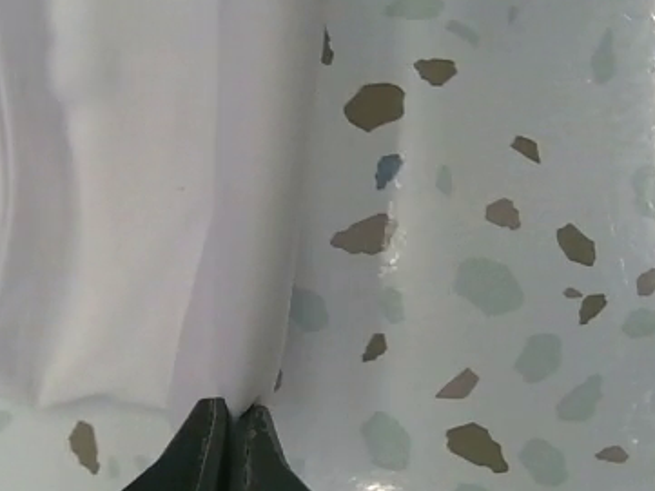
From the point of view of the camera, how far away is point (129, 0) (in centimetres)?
23.9

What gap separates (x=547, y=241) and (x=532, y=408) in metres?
0.051

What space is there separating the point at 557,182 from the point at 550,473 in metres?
0.088

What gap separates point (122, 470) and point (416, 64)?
16.7 cm

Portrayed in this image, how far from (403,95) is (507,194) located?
0.044 m

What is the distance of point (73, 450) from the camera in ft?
0.792

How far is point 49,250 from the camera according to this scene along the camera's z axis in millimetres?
241

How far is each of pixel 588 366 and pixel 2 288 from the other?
0.197 metres

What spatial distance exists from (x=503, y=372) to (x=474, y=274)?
31 millimetres

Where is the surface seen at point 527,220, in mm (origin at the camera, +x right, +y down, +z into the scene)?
(60, -7, 219)

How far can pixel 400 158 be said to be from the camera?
0.226 metres

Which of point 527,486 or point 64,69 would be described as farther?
point 64,69

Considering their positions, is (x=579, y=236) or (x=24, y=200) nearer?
(x=579, y=236)

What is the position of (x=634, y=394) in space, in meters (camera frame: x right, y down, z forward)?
(0.090, 0.044, 0.212)

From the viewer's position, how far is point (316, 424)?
0.227m

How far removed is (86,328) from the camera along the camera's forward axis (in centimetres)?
23.8

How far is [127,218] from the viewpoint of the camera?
0.778 ft

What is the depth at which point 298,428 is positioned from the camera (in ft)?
0.749

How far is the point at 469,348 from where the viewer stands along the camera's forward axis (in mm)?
220

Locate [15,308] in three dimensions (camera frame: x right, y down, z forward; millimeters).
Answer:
(-111, 22, 243)
